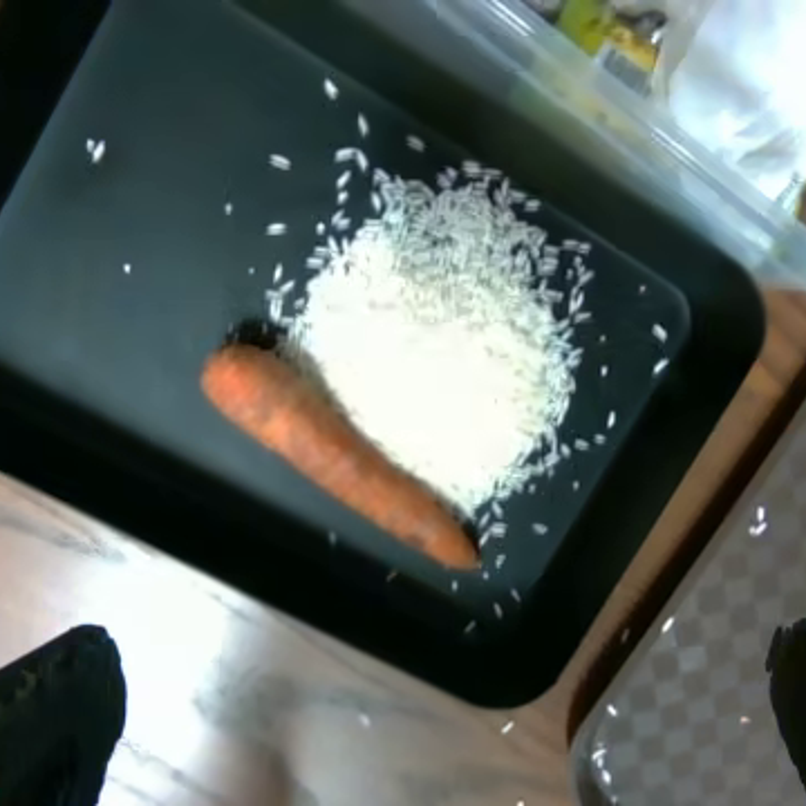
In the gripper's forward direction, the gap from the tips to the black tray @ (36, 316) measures 183 mm.
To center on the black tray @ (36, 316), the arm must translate left.
